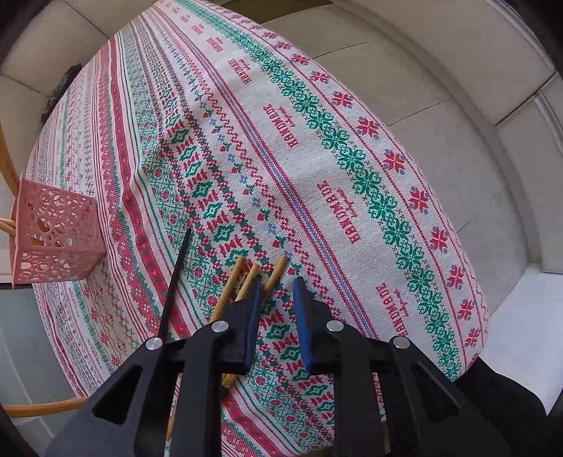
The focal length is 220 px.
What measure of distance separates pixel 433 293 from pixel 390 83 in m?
0.575

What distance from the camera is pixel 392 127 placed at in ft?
1.375

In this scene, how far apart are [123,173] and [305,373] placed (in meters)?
0.222

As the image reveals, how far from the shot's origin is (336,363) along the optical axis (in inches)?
2.47

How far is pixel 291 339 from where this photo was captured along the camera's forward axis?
12.3 cm

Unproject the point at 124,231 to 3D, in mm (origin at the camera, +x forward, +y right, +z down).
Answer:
(153, -132, -1)

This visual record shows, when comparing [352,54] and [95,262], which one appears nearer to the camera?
[95,262]

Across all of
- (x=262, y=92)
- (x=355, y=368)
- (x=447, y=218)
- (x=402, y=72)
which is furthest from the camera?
(x=402, y=72)

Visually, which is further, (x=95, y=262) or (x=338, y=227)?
(x=95, y=262)

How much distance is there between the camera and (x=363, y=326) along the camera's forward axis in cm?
11.4

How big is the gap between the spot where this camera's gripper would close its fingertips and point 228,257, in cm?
3.8

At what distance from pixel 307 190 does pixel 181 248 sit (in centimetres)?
9.2

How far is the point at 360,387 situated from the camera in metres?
0.048

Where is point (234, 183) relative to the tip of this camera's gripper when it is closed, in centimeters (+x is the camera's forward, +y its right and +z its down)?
(0.7, -2.9, -6.8)

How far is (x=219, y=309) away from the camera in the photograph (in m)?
0.129

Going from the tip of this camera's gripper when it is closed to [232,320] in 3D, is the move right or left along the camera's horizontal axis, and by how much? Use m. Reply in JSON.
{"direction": "left", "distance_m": 0.020}

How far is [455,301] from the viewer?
103 mm

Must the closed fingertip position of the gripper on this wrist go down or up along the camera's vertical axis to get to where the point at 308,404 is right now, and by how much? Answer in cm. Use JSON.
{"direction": "down", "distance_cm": 8.4}

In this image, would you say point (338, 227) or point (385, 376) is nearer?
point (385, 376)

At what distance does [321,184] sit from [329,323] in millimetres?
79

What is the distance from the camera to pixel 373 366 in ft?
0.205

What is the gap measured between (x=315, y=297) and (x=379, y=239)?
0.165 feet

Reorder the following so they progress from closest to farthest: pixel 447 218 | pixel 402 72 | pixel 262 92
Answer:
pixel 447 218 → pixel 262 92 → pixel 402 72

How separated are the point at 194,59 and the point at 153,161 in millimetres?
118

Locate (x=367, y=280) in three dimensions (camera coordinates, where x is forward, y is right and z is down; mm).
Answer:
(116, 52, 28)

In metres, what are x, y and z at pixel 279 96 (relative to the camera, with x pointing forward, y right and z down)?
(0.133, 0.001, -0.097)

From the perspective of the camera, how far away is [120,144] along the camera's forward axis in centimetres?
16.5
